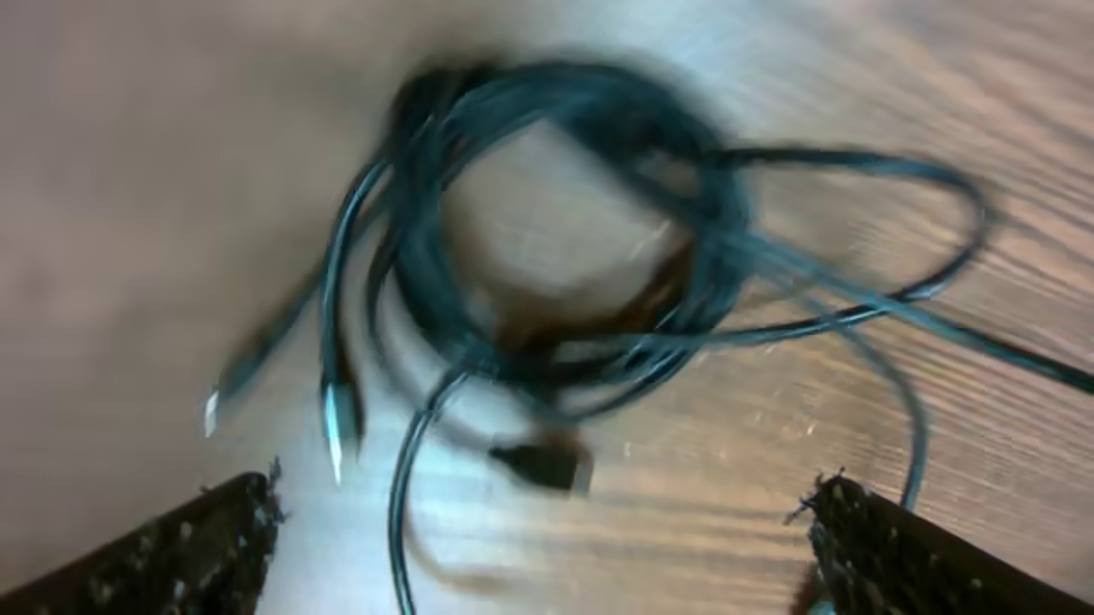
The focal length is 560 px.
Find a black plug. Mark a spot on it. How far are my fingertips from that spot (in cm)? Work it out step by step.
Where the fingertips would meet: at (543, 505), depth: about 9.5 cm
Black plug: at (552, 467), depth: about 20.1 cm
Ahead = object depth - fingertip depth = 20.1 - 9.5 = 10.6 cm
Right of the fingertips: about 0.2 cm
Down from the fingertips: about 2.4 cm
Straight-line distance = sqrt(ahead^2 + right^2 + down^2) = sqrt(10.6^2 + 0.2^2 + 2.4^2) = 10.9 cm
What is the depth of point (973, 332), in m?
0.198
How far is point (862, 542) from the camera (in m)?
0.079
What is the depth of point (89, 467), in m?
0.188
